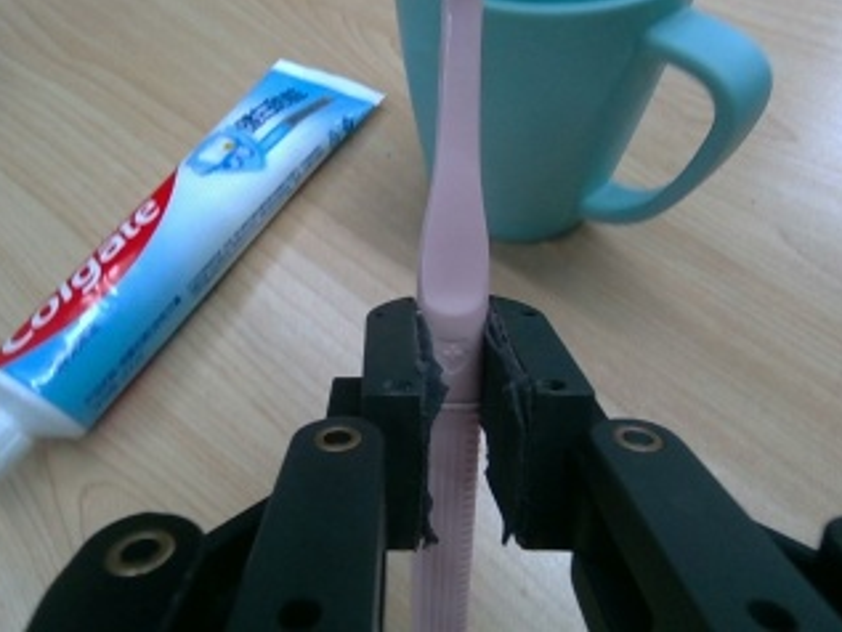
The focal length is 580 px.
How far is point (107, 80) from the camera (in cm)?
30.0
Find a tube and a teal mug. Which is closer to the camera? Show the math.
Tube: at (59, 373), depth ≈ 17.7 cm
Teal mug: at (577, 49), depth ≈ 13.9 cm
Comparison: 13.9 < 17.7
Closer to the camera: teal mug
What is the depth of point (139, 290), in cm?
19.3
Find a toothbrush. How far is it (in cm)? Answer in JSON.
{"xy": [452, 280], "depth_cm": 8.5}
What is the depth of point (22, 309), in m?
0.23
